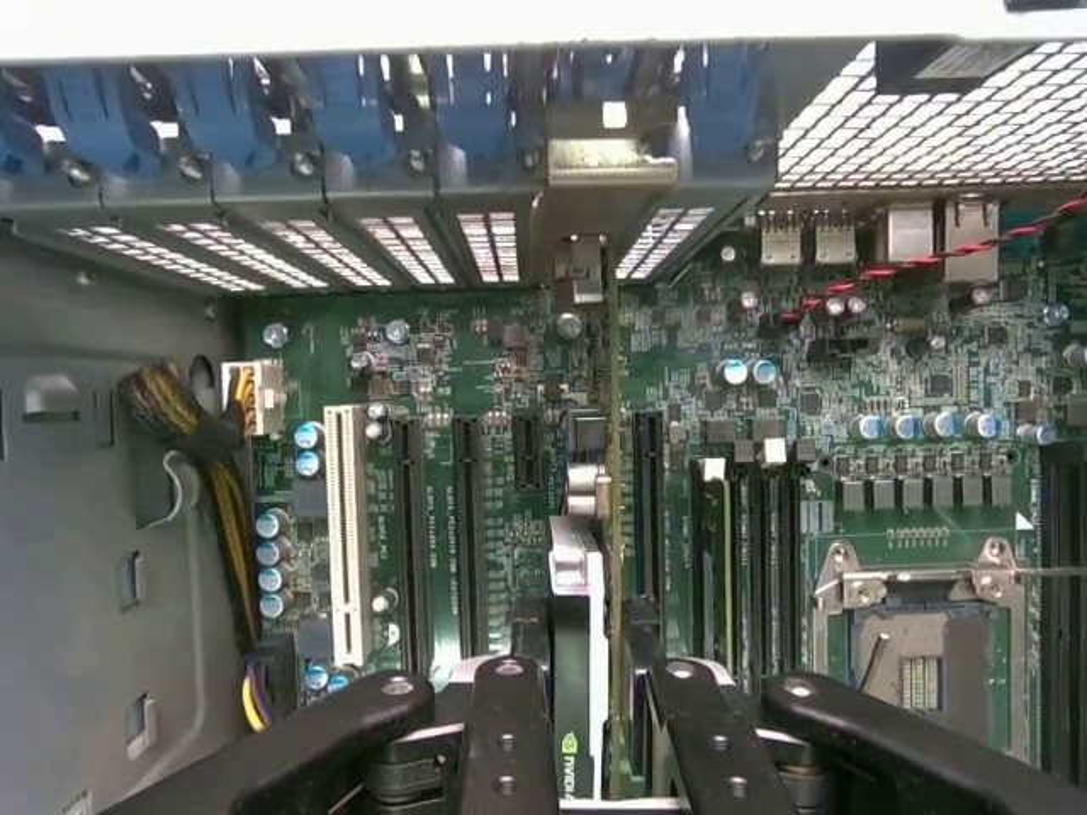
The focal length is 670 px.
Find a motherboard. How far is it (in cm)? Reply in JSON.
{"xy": [836, 457], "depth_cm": 23.1}
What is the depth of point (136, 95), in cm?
10.9
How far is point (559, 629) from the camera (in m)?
0.134
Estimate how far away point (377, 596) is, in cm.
22.1
